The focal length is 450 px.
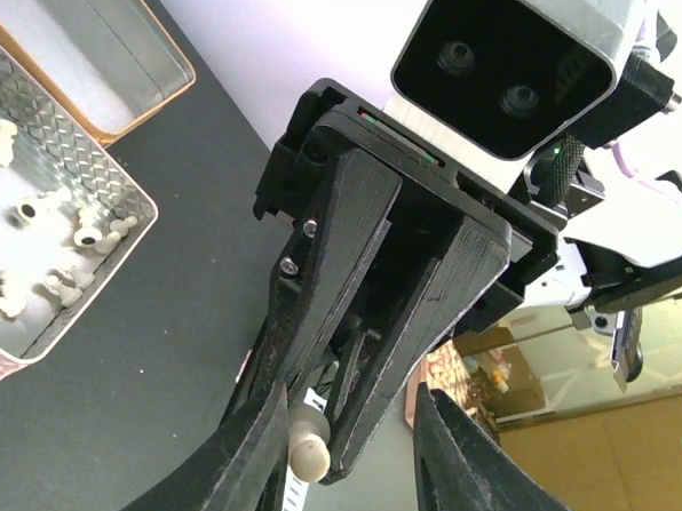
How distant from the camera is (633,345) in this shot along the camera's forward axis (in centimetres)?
73.6

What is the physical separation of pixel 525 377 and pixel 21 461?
3.590 metres

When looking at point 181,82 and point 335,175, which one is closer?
point 335,175

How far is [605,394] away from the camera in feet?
10.668

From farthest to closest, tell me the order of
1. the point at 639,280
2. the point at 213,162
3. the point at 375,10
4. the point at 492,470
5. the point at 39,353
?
the point at 375,10 > the point at 213,162 > the point at 639,280 > the point at 39,353 > the point at 492,470

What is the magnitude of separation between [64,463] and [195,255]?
0.740 feet

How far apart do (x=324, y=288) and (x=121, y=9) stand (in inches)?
19.51

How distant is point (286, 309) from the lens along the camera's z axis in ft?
0.466

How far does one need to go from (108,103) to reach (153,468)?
0.355m

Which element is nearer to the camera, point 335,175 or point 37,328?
point 335,175

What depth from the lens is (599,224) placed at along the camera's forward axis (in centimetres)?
31.2

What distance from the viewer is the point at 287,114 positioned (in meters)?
0.711

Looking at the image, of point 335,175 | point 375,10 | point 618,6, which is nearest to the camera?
point 618,6

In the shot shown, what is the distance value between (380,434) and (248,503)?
0.638 meters

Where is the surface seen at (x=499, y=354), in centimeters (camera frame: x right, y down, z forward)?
(120.9, 75.9, 338.6)

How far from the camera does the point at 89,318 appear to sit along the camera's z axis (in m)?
0.351

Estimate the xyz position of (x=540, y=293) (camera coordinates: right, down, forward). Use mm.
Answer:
(194, 37, 431)

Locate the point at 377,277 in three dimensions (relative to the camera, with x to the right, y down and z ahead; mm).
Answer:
(14, 8, 168)

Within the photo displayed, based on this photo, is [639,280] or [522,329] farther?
[522,329]

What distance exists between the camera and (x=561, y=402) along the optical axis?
3.385 metres

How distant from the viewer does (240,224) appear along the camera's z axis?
22.02 inches

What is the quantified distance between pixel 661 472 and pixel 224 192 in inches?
138.92

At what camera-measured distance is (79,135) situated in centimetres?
35.1
